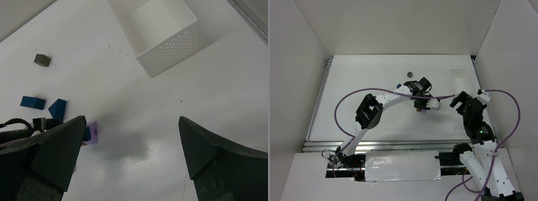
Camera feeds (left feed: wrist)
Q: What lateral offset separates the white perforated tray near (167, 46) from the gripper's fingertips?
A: right 2.3 in
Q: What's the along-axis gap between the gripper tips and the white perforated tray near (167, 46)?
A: 7.0 in
